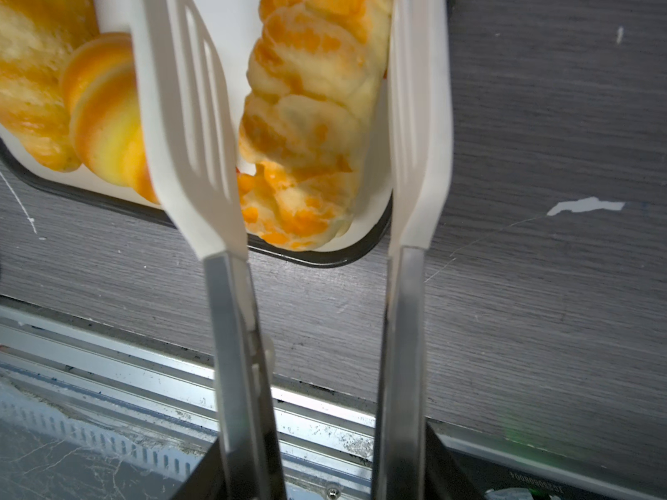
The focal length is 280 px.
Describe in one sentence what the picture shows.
A pair of tongs with pale tips and metal arms reaches around a golden baked item on a dark-rimmed white tray, with more baked goods to the left and a scuffed dark grey surface below.
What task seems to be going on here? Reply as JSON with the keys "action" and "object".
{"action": "picking up or placing with tongs", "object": "pastry"}
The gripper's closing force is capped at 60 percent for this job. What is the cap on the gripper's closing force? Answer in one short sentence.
The closing force is capped at 60 percent.
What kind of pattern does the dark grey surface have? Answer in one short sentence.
It has a fine, streaky pattern like wood grain.
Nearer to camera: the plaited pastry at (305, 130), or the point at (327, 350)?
the plaited pastry at (305, 130)
